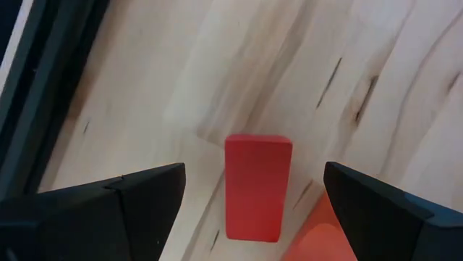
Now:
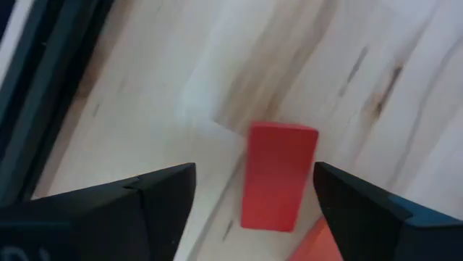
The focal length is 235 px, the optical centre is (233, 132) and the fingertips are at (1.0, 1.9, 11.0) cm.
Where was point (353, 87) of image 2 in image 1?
[329, 97]
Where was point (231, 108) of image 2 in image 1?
[212, 122]
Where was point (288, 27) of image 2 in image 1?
[264, 42]
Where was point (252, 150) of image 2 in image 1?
[229, 163]
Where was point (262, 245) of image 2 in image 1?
[250, 255]
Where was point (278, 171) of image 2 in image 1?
[256, 182]
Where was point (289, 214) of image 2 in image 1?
[274, 224]
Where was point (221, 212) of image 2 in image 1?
[207, 222]
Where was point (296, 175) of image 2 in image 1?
[276, 185]
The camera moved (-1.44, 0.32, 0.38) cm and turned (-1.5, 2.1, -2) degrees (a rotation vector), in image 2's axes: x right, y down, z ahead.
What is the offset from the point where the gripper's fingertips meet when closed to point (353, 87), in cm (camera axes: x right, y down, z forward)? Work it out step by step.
Match in image 1: (329, 97)
Lens distortion: small
Without the rotation = (329, 97) rotated by (1.5, -2.1, 2) degrees = (321, 94)
Disparity in x = 321 - 353 = -32 px
Pixels from centre = 321 - 233 = 88 px
Depth = (focal length * move right - pixels from centre * move ahead) / disparity = (235 * (-1.44) - 88 * 0.38) / (-32) = (-338.4 - 33.44) / (-32) = -371.84 / (-32) = 11.6 cm
Right of the camera = (x - centre x) * depth / focal length = (353 - 233) * 11.6 / 235 = 5.9 cm
Down from the camera = (y - centre y) * depth / focal length = (87 - 132) * 11.6 / 235 = -2.2 cm
Offset = (right, down, depth) - fingertips = (5.9, -2.2, 11.6) - (1.0, 1.9, 11.0) = (4.9, -4.1, 0.6) cm
Between the fingers? no
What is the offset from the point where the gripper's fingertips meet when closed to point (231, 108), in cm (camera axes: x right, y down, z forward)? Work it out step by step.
Match in image 1: (212, 122)
Lens distortion: small
Without the rotation = (212, 122) rotated by (1.5, -2.1, 2) degrees = (204, 115)
Disparity in x = 204 - 231 = -27 px
Pixels from centre = 204 - 233 = -29 px
Depth = (focal length * move right - pixels from centre * move ahead) / disparity = (235 * (-1.44) - (-29) * 0.38) / (-27) = (-338.4 - (-11.02)) / (-27) = -327.38 / (-27) = 12.1 cm
Right of the camera = (x - centre x) * depth / focal length = (231 - 233) * 12.1 / 235 = -0.1 cm
Down from the camera = (y - centre y) * depth / focal length = (108 - 132) * 12.1 / 235 = -1.2 cm
Offset = (right, down, depth) - fingertips = (-0.1, -1.2, 12.1) - (1.0, 1.9, 11.0) = (-1.1, -3.1, 1.1) cm
Between the fingers? no
